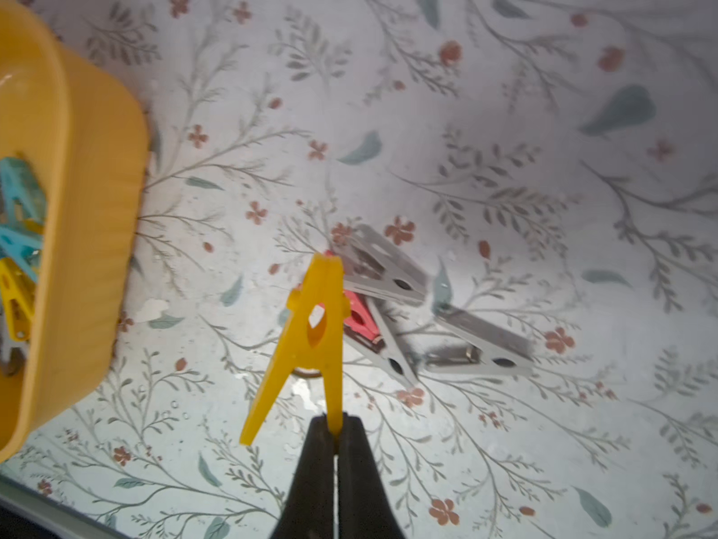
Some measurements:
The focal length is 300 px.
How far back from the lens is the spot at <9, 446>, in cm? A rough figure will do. 16 centimeters.
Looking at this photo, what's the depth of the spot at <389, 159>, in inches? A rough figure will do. 7 inches.
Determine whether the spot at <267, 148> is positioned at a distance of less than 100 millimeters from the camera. No.
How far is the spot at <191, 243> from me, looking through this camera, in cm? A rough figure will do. 20 centimeters.
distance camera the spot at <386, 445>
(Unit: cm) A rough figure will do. 20 centimeters.
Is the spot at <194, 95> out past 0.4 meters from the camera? No.
